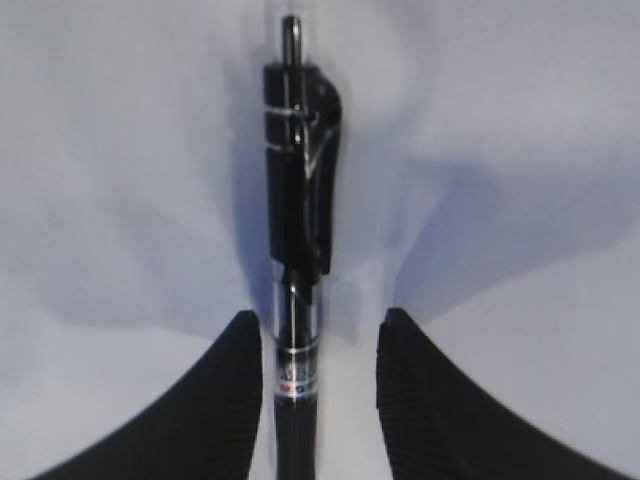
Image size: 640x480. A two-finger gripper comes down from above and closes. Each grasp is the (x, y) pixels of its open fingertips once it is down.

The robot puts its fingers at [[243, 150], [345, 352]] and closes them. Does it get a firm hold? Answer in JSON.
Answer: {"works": false, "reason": "slips"}

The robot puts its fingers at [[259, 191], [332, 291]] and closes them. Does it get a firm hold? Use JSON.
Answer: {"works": false, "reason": "slips"}

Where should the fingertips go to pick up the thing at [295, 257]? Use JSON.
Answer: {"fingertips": [[226, 243], [373, 246]]}

